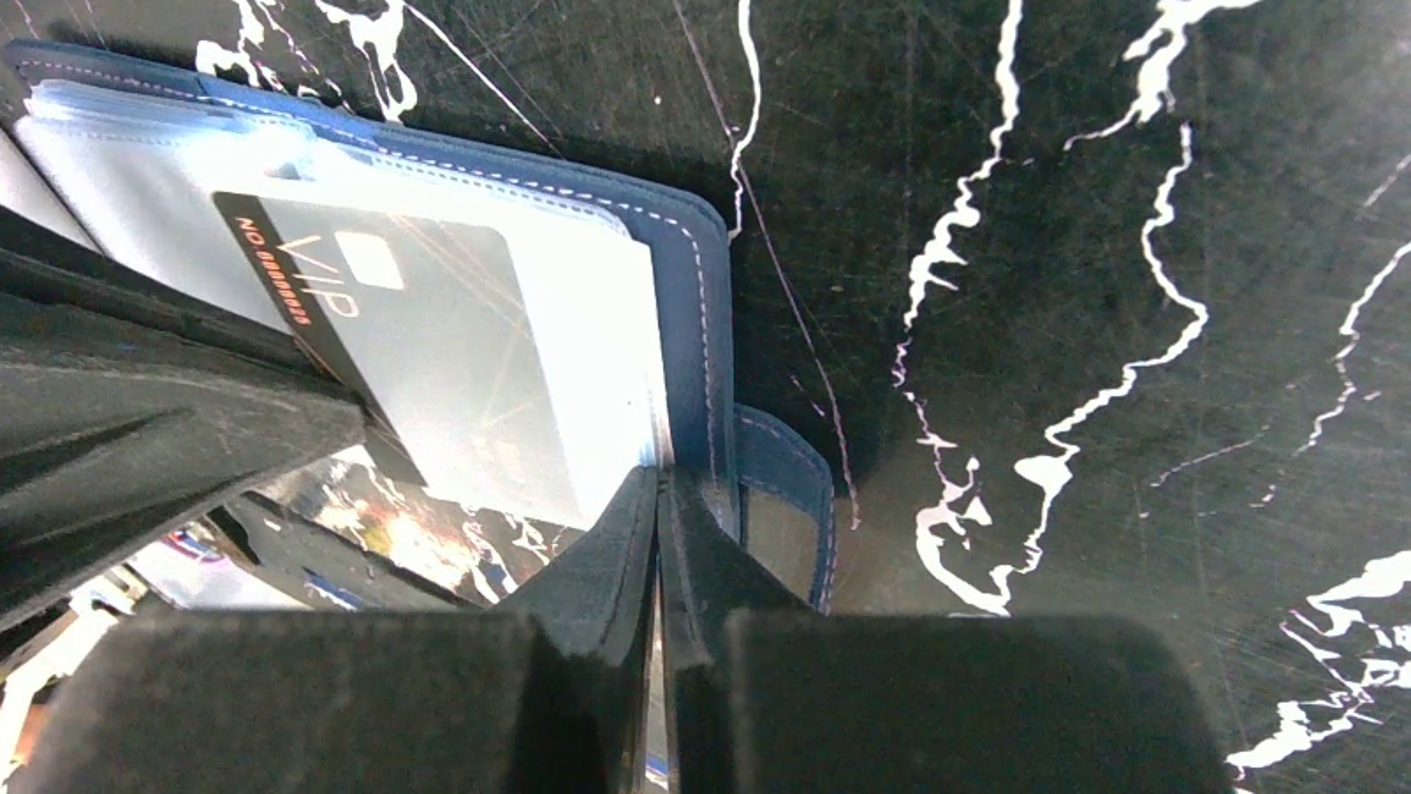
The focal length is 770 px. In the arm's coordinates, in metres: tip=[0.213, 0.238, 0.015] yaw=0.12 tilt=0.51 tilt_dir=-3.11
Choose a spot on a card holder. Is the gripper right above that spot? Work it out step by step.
Card holder: at (729, 441)
Going straight down, the gripper lands at: (668, 460)
Offset right in the image ≈ 0.015 m
Offset up in the image ≈ 0.021 m
Image right, in the arm's axes = (cos(yaw), sin(yaw)) = (cos(0.12), sin(0.12)) = (0.993, 0.120)
Image up, in the arm's axes = (-sin(yaw), cos(yaw)) = (-0.120, 0.993)
Move = offset right * image right + offset up * image up = 0.015 * (0.993, 0.120) + 0.021 * (-0.120, 0.993) = (0.012, 0.023) m
Goal = tip + move = (0.213, 0.238) + (0.012, 0.023) = (0.225, 0.261) m
Length of the move = sqrt(0.012^2 + 0.023^2) = 0.026 m
Lined up (within 0.02 m)? 0.026 >= 0.02, so no
